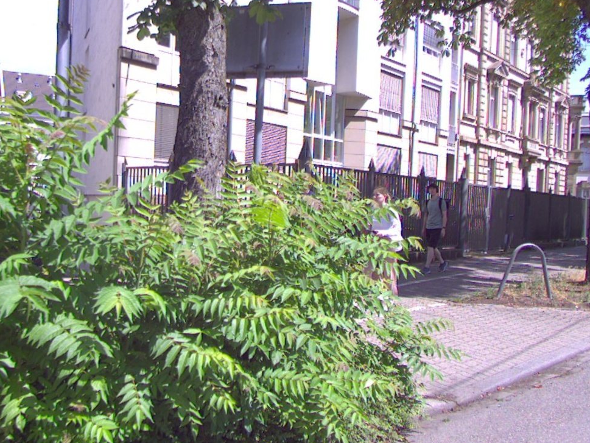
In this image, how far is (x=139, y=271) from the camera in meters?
3.11

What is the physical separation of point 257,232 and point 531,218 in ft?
65.4

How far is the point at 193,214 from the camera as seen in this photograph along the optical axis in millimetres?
3770

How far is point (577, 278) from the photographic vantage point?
12.4 m

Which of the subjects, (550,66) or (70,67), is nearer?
(70,67)

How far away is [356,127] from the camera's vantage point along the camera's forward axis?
24.7m

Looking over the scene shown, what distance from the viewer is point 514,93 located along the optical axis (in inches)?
1517

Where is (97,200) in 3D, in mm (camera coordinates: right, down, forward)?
(-913, -93, 2695)

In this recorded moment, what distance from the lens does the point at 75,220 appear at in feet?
9.64

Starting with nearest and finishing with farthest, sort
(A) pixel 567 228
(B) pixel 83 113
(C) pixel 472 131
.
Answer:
(B) pixel 83 113 → (A) pixel 567 228 → (C) pixel 472 131

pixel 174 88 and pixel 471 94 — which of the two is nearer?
pixel 174 88

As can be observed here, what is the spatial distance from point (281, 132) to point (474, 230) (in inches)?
263

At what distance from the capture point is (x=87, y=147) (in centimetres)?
275

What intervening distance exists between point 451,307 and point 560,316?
55.5 inches

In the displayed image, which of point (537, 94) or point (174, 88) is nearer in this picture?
point (174, 88)

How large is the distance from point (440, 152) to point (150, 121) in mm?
18079

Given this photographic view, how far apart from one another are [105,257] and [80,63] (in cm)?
94

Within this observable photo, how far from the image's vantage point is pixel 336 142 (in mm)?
25610

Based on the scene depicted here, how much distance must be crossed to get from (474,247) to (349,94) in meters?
8.90

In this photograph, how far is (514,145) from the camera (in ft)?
125

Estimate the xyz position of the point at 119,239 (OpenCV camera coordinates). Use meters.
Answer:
(-0.90, 0.09, 3.00)

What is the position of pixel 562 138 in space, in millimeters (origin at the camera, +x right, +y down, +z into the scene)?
(18286, -5587, 46323)

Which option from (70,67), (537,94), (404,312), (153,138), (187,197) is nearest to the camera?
(70,67)
